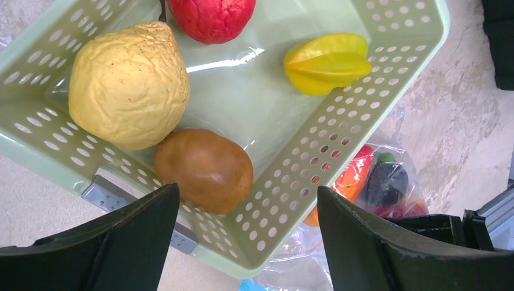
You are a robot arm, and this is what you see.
[request] Would you mind estimating how wide the yellow pear near [128, 85] is?
[reply] Something like 7.3cm.
[request] Checking: how far is the yellow starfruit near [327, 62] from the red fruit near [211, 15]?
[reply] It comes to 10.7cm.
[request] whats closer to the camera the yellow starfruit near [327, 62] or the brown fruit near [203, 170]
[reply] I'd say the brown fruit.
